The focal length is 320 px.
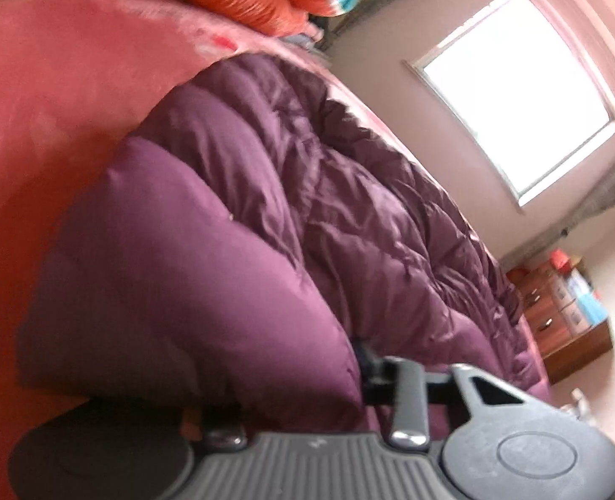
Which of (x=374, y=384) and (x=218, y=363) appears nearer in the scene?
(x=218, y=363)

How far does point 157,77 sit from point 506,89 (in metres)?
2.39

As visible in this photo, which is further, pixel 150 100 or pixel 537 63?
pixel 537 63

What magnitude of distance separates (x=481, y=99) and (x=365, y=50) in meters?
0.91

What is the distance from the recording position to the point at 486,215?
6.821ft

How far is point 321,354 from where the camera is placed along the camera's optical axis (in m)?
0.08

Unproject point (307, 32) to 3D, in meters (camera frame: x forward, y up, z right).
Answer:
(1.110, 0.939, -0.008)

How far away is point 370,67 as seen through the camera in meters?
1.94

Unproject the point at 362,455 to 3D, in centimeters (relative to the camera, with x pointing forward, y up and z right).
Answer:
(5.2, -4.0, 1.1)

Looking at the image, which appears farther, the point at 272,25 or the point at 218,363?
the point at 272,25

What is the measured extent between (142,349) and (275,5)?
2.822 ft

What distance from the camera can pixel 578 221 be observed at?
172.2 cm

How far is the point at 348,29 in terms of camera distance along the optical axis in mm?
1843

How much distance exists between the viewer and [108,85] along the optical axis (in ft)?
0.67

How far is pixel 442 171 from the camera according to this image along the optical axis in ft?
6.80

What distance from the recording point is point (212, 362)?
67 mm

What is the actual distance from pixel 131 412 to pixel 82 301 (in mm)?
30
